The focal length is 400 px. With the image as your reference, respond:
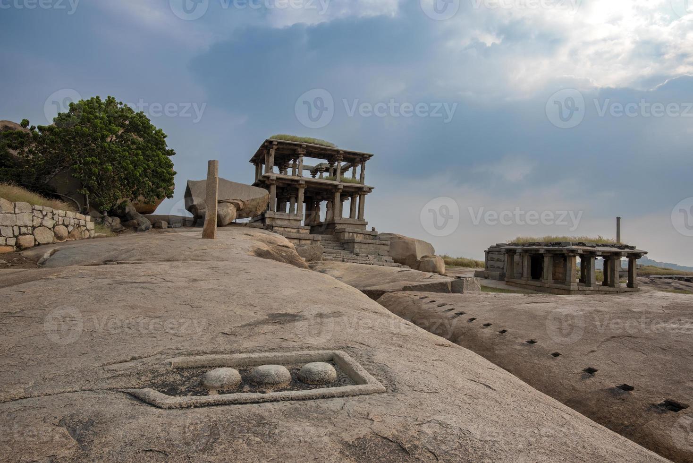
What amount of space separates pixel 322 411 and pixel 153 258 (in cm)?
637

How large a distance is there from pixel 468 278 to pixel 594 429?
7504 millimetres

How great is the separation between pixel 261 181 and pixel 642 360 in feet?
71.0

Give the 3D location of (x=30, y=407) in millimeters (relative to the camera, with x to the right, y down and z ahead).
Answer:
(-1641, 912, 2102)

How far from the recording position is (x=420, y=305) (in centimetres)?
809

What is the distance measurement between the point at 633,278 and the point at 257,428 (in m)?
20.5

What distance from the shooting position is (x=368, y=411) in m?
2.24

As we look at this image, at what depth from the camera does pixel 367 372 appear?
2.80 m

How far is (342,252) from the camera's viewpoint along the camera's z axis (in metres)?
20.0

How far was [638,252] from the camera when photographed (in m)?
16.8

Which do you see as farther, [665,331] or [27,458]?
[665,331]

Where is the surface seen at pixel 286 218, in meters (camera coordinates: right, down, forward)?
(-3.20, -0.70, 21.69)

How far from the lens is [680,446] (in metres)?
3.20

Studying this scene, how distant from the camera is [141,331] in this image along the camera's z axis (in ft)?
11.5

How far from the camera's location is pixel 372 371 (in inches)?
113

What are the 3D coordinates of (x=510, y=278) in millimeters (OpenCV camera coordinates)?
(8211, 2351, 20234)

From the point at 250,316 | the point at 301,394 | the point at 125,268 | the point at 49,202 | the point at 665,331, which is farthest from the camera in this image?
the point at 49,202

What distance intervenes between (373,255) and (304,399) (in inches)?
714

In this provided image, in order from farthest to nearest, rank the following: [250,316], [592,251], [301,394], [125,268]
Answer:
[592,251] → [125,268] → [250,316] → [301,394]

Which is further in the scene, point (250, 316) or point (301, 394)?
point (250, 316)

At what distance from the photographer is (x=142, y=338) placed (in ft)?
11.1

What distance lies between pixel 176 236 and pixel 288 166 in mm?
17754

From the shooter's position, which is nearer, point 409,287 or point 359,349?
point 359,349
